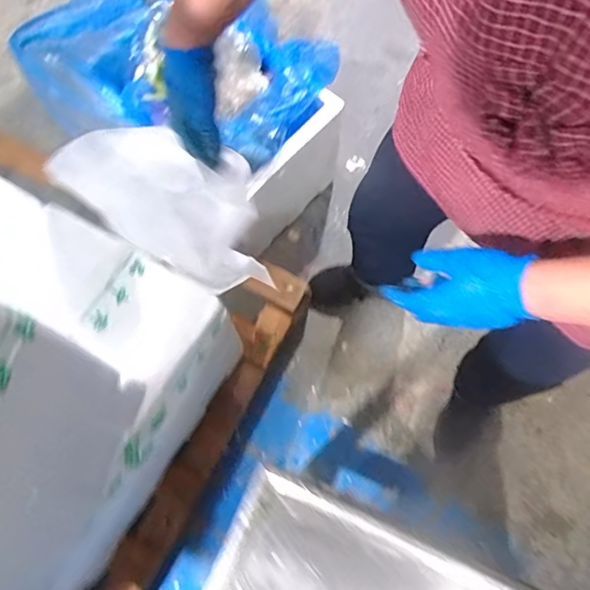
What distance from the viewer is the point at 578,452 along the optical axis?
3.752ft

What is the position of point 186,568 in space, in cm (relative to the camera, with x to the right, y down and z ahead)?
(-23.6, 59.2, 106.8)

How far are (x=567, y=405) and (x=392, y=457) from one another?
0.441 metres

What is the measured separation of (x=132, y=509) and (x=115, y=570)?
0.588ft

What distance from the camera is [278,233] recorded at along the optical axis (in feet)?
4.378

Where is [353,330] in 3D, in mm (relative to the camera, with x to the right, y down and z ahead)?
(148, 89, 1253)

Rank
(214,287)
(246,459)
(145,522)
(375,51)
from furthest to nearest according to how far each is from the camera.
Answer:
1. (375,51)
2. (246,459)
3. (145,522)
4. (214,287)

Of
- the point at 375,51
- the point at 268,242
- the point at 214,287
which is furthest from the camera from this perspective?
the point at 375,51

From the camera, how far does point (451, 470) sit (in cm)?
113.0

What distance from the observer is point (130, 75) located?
1132 millimetres

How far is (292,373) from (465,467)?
455 mm

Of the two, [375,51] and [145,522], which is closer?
[145,522]

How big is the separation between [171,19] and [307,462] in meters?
0.959

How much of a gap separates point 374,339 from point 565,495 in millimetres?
547

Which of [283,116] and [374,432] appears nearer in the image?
[283,116]

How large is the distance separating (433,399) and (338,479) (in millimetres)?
296

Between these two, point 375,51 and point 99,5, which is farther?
point 375,51

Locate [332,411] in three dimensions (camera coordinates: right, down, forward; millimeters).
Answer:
(90, 283, 1198)

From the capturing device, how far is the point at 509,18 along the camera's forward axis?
207 mm

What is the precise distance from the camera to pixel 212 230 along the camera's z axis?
2.572 ft

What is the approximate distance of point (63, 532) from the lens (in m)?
0.638

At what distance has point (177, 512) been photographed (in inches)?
41.09

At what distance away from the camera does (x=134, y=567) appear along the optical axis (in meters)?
0.985
